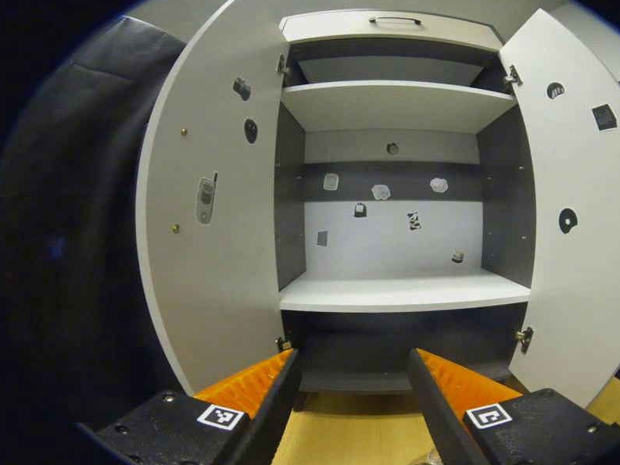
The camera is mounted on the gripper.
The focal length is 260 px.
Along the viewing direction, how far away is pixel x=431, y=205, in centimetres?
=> About 59.9 cm
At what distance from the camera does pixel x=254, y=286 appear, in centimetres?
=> About 32.6 cm
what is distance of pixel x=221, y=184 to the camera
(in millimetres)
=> About 258 mm
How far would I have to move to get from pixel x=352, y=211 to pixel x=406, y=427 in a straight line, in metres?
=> About 0.619 m
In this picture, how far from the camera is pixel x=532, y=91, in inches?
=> About 9.3 in
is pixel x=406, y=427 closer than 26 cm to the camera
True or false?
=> False
